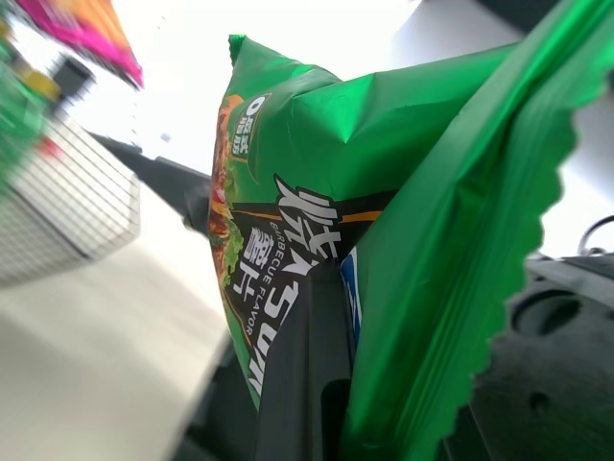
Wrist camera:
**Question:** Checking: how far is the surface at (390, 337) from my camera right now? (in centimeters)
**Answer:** 6.4 centimeters.

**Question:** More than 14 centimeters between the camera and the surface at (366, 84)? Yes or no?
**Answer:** No.

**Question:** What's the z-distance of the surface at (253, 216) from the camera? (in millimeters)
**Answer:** 123 millimeters.

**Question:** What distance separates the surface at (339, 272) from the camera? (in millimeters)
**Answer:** 81 millimeters.

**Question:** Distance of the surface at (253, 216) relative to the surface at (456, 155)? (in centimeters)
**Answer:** 7.5 centimeters.

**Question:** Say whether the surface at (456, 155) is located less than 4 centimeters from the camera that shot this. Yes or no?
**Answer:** No.

